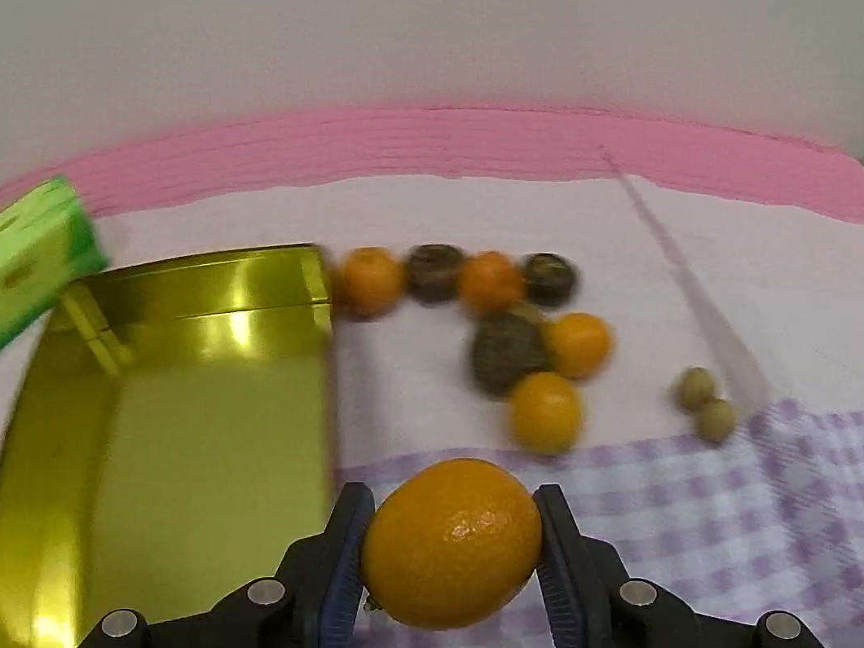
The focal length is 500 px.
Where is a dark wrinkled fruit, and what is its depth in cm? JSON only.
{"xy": [509, 349], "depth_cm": 25.6}
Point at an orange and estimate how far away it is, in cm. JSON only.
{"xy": [449, 548], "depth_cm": 9.5}
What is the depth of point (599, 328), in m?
0.262
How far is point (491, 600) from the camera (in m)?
0.097
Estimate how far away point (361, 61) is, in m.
0.428
